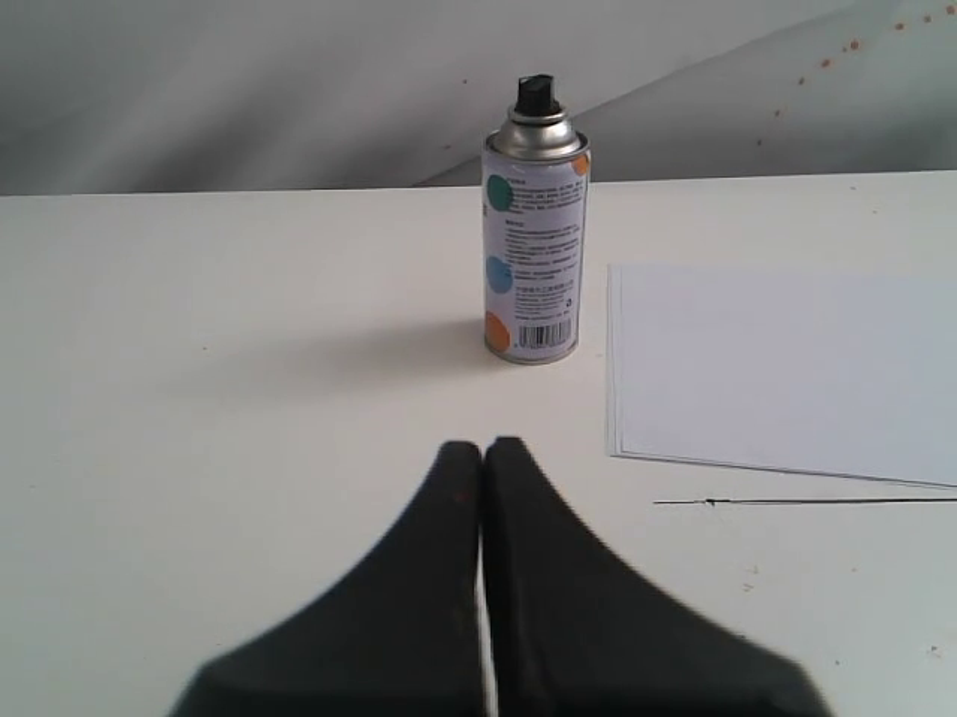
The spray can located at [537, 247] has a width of 5.7 cm.
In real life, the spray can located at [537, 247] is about 16.9 cm long.
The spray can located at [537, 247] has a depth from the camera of 40.8 cm.
